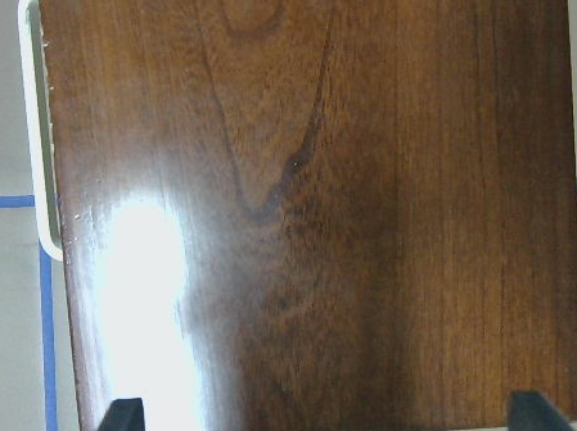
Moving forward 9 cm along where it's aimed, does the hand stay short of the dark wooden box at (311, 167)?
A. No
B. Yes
B. Yes
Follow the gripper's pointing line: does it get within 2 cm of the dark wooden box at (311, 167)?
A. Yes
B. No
B. No
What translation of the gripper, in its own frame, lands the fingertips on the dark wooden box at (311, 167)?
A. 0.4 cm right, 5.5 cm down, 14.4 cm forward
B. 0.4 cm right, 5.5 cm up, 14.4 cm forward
B. 0.4 cm right, 5.5 cm up, 14.4 cm forward
